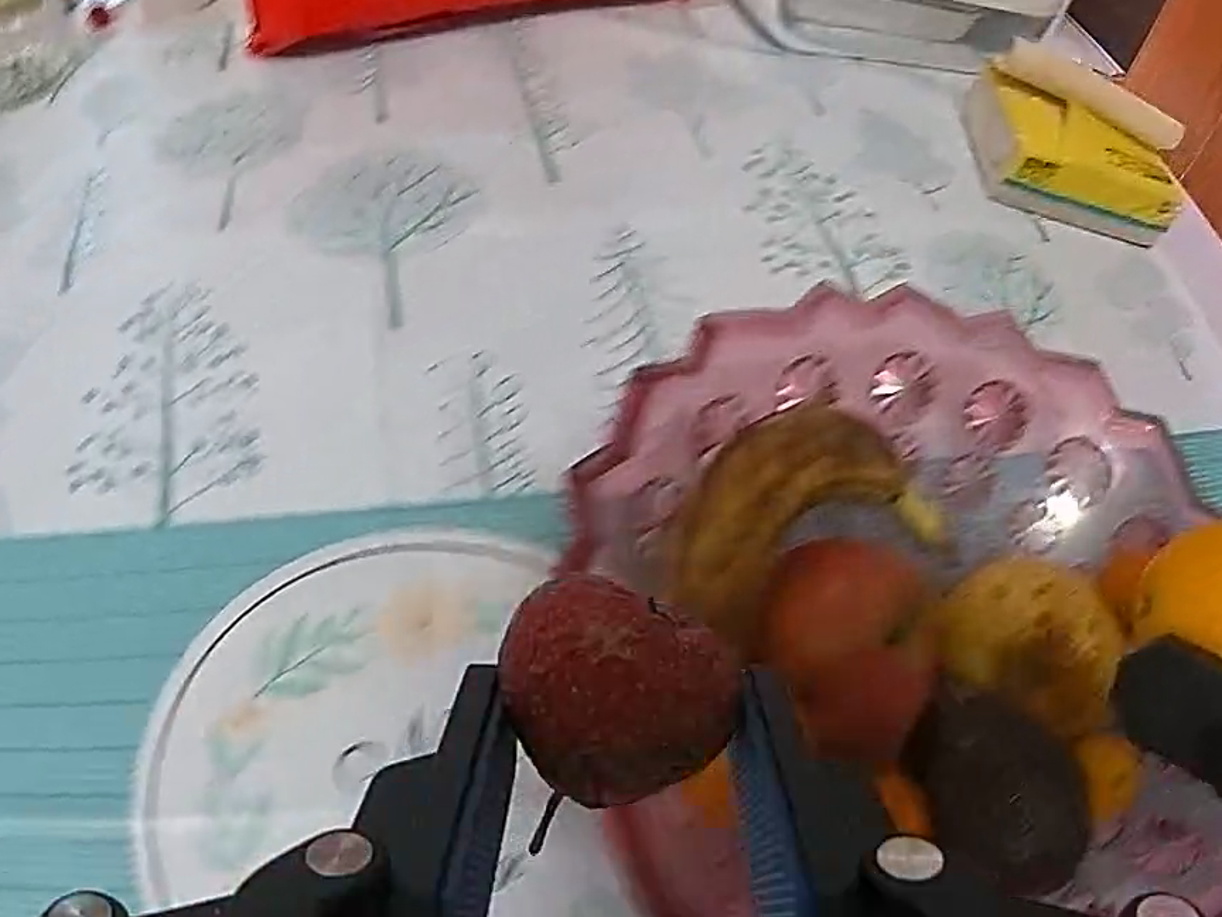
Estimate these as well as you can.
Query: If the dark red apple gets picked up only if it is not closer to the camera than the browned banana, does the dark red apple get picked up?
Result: no
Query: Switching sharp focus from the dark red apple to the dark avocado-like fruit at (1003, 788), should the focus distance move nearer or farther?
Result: farther
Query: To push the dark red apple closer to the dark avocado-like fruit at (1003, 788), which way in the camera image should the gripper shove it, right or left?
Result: right
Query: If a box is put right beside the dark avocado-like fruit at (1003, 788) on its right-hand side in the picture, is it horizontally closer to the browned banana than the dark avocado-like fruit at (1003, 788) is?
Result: no
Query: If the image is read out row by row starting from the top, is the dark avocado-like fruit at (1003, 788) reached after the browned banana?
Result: yes
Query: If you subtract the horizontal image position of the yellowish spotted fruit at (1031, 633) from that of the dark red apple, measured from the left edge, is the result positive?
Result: no
